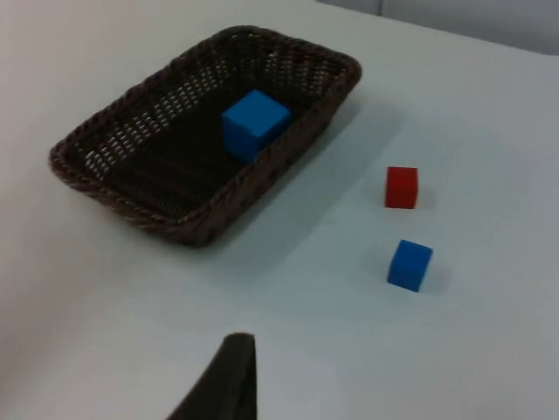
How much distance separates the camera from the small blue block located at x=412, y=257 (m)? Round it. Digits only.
0.45
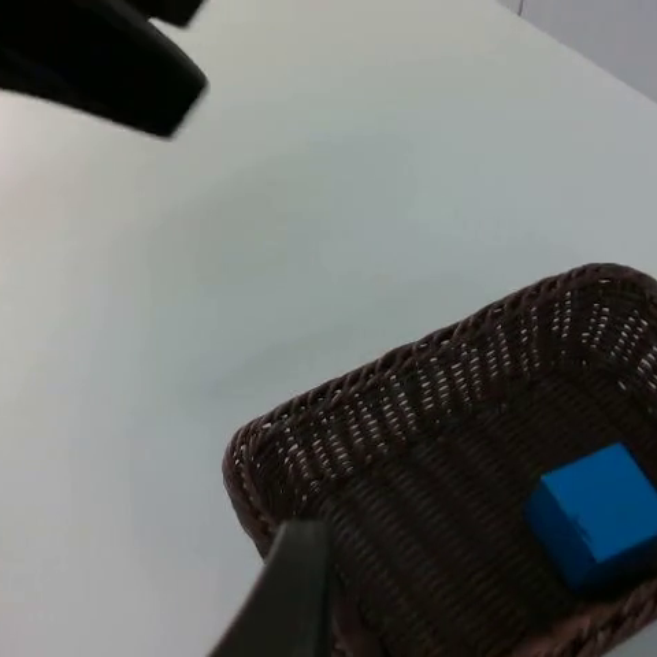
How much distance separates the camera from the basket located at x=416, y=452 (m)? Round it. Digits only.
0.52
